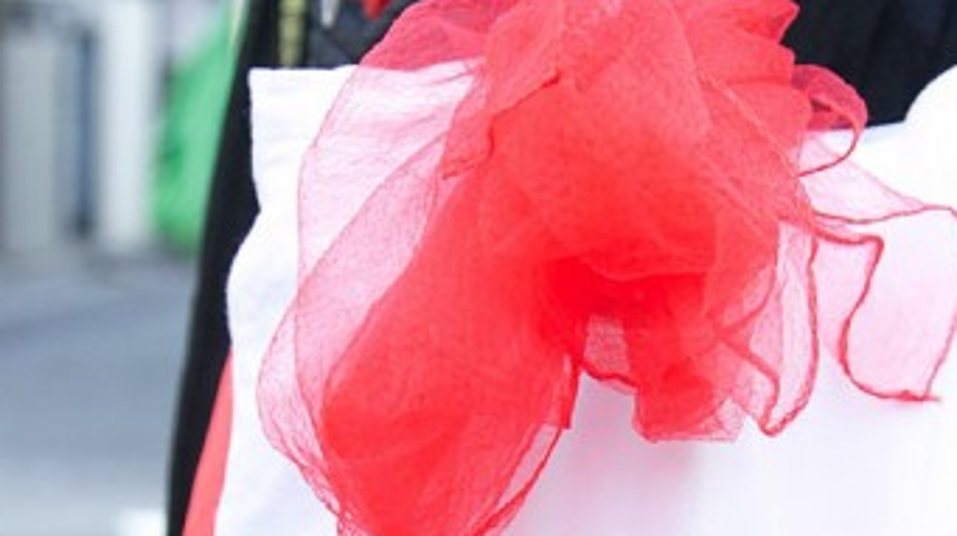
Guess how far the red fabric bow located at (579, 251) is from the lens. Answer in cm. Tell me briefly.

103.4cm or so.

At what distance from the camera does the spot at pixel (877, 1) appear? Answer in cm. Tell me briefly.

About 114.4cm from the camera.

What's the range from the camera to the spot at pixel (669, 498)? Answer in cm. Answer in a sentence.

I'd estimate 104.0cm.

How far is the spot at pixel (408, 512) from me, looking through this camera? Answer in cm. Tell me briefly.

Roughly 102.7cm from the viewpoint.

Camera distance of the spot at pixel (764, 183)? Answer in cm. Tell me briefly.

104.0cm.

